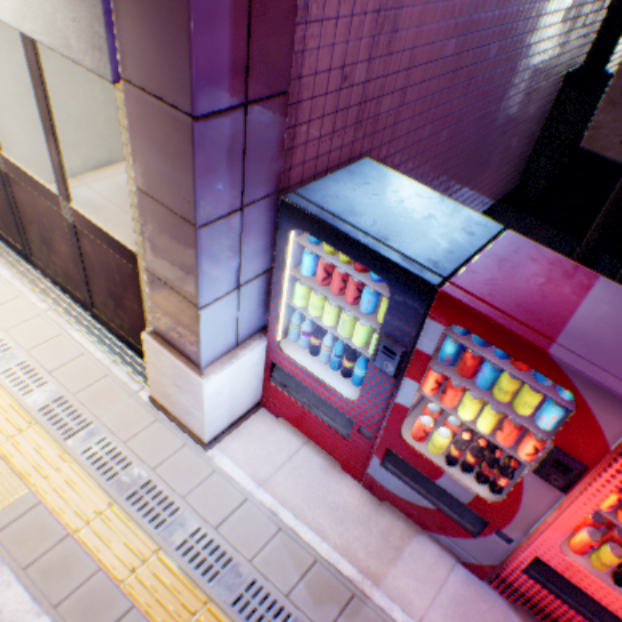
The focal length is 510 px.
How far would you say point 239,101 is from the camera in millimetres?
2579

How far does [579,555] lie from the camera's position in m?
2.97

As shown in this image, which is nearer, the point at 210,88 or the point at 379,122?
the point at 210,88

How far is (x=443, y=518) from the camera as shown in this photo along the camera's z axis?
11.5 feet

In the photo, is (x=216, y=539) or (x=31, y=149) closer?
(x=216, y=539)

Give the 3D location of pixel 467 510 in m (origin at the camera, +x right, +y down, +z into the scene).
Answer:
(1.07, 1.37, 3.37)

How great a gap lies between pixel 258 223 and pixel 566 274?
73.0 inches

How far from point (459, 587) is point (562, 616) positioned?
67cm

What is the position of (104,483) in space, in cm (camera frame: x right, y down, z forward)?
(-153, 130, 380)

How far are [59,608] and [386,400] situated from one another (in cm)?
243

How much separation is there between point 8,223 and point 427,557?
4964 mm

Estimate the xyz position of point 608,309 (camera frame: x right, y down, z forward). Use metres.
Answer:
(1.62, 0.00, 2.72)

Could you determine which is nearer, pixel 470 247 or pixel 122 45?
pixel 122 45

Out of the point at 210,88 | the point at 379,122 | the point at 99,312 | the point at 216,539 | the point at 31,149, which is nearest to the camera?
the point at 210,88

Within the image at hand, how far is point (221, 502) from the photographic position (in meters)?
3.79

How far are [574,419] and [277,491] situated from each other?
7.59 ft

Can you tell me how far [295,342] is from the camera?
4.00 m

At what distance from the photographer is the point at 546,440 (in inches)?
112

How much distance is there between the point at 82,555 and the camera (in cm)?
341

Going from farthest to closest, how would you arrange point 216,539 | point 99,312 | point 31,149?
1. point 31,149
2. point 99,312
3. point 216,539

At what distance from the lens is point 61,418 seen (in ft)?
13.7

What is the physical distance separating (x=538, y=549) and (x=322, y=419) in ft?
5.67

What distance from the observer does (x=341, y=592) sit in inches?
134
